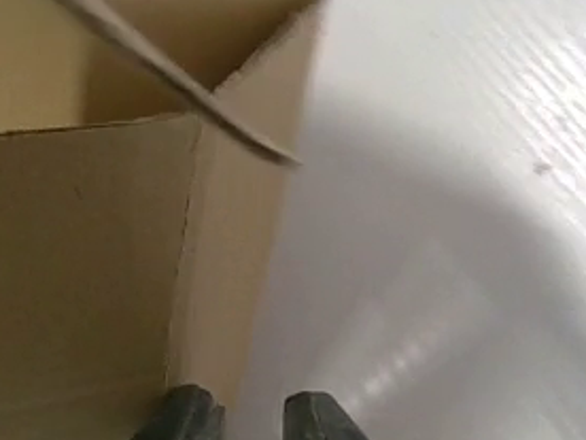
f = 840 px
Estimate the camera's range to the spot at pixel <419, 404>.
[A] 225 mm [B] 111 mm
[A] 225 mm
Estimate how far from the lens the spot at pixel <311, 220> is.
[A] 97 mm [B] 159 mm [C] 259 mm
[C] 259 mm
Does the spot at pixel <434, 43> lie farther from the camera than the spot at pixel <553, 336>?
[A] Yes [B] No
[A] Yes
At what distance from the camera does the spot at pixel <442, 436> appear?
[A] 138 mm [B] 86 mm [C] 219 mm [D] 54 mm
[C] 219 mm
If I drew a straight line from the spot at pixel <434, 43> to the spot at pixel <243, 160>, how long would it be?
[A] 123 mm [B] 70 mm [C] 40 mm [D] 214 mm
[A] 123 mm
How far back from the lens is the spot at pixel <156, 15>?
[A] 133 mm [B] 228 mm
[A] 133 mm
